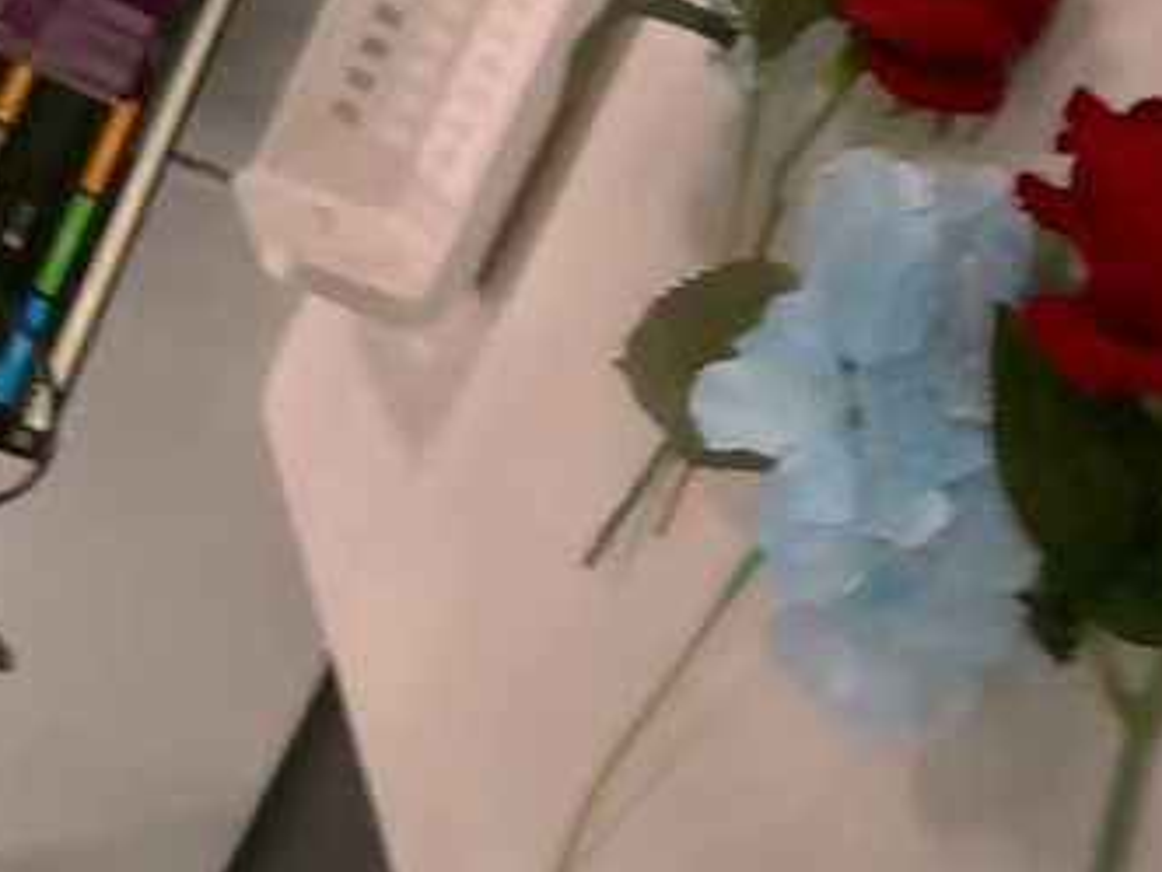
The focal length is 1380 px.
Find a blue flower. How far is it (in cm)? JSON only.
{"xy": [890, 541], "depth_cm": 32.0}
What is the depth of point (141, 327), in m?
2.554
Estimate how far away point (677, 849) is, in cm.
45.9
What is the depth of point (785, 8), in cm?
49.4
